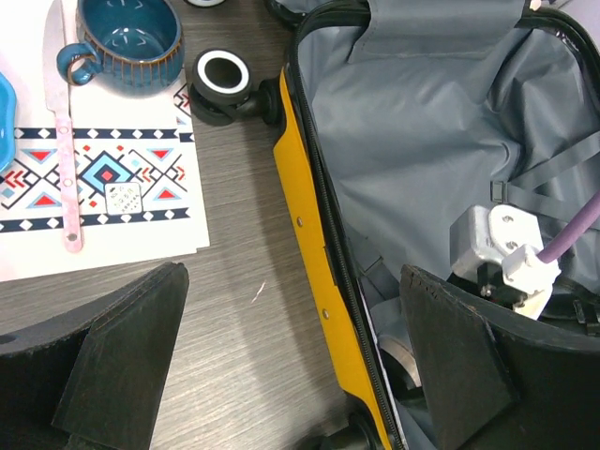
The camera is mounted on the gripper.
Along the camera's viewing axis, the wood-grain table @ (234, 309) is three hundred forty-three millimetres out.
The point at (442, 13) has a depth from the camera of three hundred sixty millimetres.
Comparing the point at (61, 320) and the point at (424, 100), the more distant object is the point at (424, 100).
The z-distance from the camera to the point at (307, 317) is three hundred sixty-eight millimetres.
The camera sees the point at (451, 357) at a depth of one hundred one millimetres.
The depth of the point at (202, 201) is three hundred fifty millimetres.
